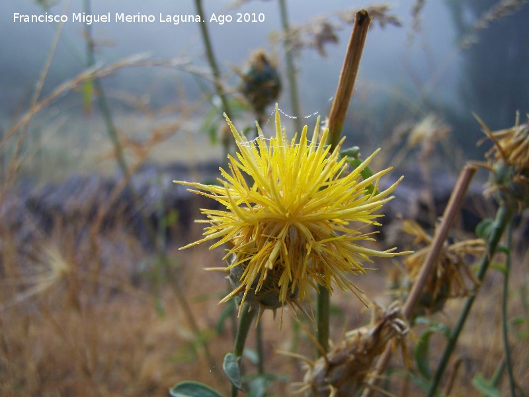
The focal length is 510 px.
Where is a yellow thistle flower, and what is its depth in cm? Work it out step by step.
Position in the image: (291, 215)
Opposite edges: (174, 181), (405, 253)
Apparent span = sqrt((405 - 174)**2 + (253 - 181)**2) = 242 px
True span ~ 4.1 cm
Distance = focal length * true span / apparent span = 510 * 4.1 / 242 = 8.6 cm
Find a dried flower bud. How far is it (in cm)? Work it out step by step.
Position in the image: (260, 82)
Opposite edges: (260, 49), (260, 113)
Apparent span = 113 - 49 = 64 px
True span ~ 2.1 cm
Distance = focal length * true span / apparent span = 510 * 2.1 / 64 = 16.7 cm
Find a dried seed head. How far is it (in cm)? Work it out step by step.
Position in the image: (444, 271)
Opposite edges: (429, 313), (446, 243)
Apparent span = sqrt((446 - 429)**2 + (313 - 243)**2) = 72 px
True span ~ 1.7 cm
Distance = focal length * true span / apparent span = 510 * 1.7 / 72 = 12.0 cm
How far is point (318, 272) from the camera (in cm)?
8.6
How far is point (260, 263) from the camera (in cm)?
8.5
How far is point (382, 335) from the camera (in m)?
0.104
